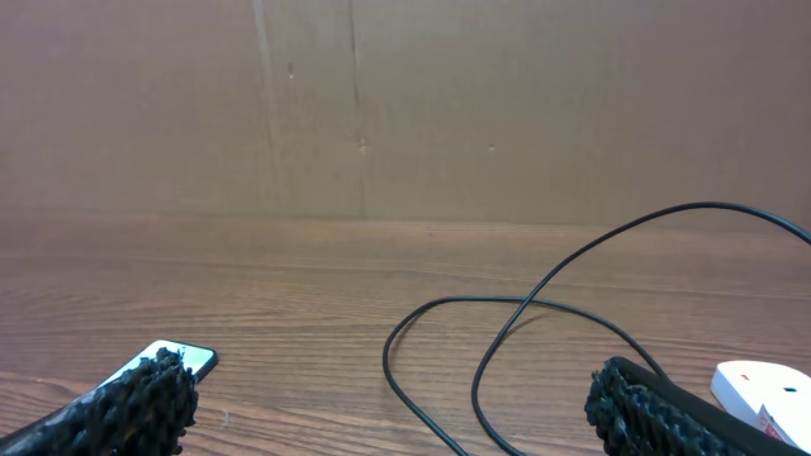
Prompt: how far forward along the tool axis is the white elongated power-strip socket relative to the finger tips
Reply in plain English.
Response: Measured along the approach axis, the fingertips are short of the white elongated power-strip socket by 143 mm.

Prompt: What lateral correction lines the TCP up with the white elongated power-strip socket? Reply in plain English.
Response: Relative to the jaws, the side-to-side position of the white elongated power-strip socket is 253 mm to the right.

